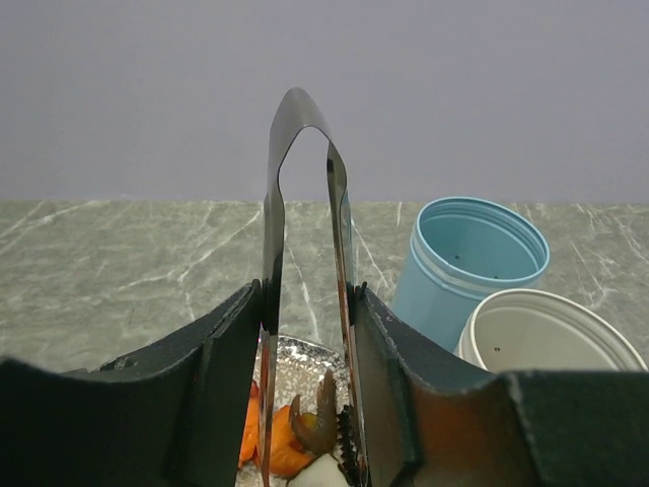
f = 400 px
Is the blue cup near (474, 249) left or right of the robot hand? right
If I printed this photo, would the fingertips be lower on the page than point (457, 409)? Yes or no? No
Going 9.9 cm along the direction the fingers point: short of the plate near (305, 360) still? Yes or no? No
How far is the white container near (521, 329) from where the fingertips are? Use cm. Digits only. 21.2
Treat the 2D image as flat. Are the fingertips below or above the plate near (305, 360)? Above
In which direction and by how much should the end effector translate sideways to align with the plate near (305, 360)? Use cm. left by 1.1
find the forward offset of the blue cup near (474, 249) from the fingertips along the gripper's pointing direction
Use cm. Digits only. 16.0
